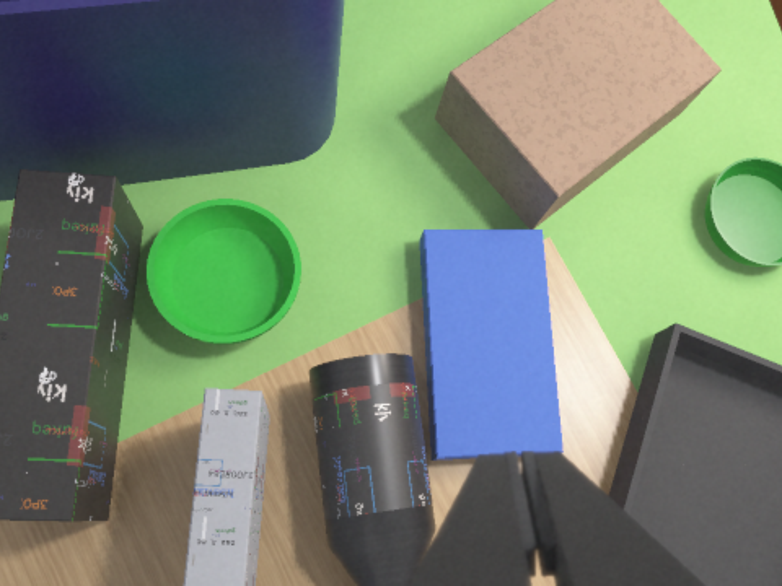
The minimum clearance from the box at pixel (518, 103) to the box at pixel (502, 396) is 0.2 in.
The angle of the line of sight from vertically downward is 16 degrees.
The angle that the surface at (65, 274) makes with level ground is 0 degrees.
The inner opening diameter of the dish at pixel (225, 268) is 2.8 in.
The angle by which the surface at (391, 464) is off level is 14 degrees.
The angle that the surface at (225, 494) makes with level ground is 0 degrees.
